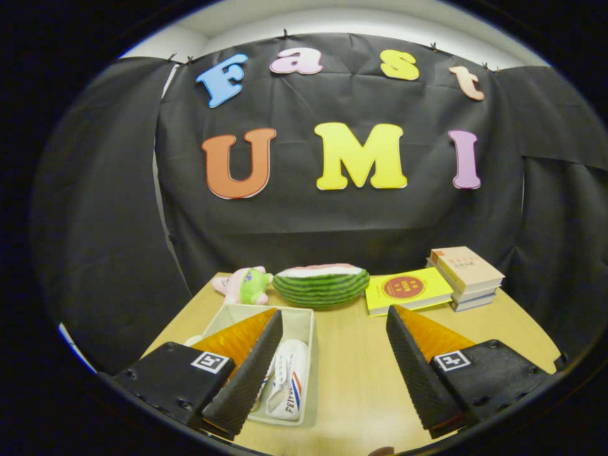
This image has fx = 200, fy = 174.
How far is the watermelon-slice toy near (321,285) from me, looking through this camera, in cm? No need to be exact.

About 52 cm

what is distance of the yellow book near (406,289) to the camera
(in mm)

About 580 mm

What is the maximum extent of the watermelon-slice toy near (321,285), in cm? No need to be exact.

About 28 cm

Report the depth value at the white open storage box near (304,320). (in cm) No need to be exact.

About 34 cm

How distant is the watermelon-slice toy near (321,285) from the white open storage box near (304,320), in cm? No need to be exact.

About 19 cm

